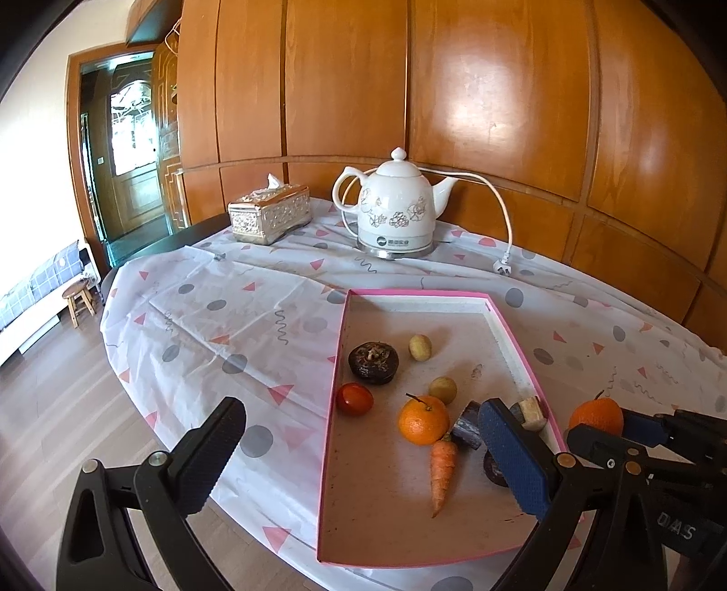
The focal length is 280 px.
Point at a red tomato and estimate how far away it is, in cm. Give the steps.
Pixel: (354, 398)
Edge pixels: (337, 394), (373, 405)
Span in the image = √((373 − 337)² + (405 − 394)²) = 38 px
Actual span ≈ 3.1 cm
Depth = focal length × actual span ÷ span in the image = 280 × 3.1 ÷ 38 = 22.8 cm
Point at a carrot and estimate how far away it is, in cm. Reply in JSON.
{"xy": [443, 458], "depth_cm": 17.9}
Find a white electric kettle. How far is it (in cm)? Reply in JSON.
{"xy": [397, 208], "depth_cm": 44.1}
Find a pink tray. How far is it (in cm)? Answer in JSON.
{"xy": [375, 516], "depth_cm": 16.0}
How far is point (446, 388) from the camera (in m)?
0.231
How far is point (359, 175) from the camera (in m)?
0.472
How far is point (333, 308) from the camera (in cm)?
36.7
